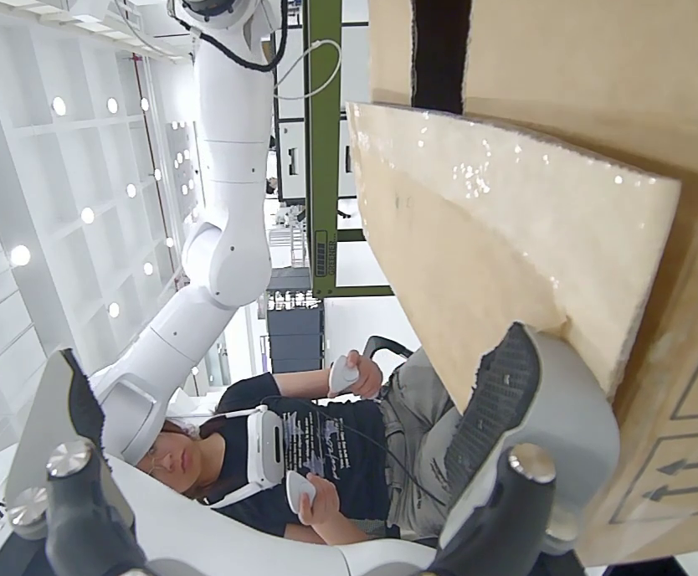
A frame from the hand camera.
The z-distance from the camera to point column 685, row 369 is 8.1 centimeters.
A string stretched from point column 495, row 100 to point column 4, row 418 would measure 583.6 centimeters.
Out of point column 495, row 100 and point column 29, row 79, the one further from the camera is point column 29, row 79.
